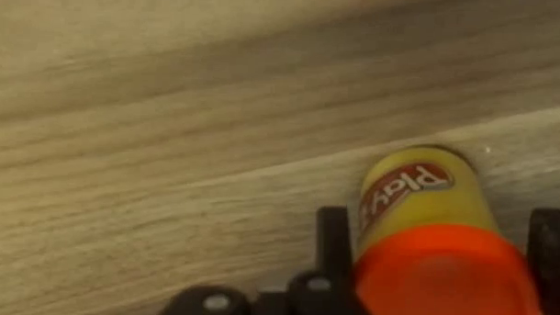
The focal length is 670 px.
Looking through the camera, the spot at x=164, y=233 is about 231 mm away.
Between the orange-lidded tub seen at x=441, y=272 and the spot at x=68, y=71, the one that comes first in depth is the orange-lidded tub seen at x=441, y=272.
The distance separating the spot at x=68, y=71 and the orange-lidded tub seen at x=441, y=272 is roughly 127 mm.
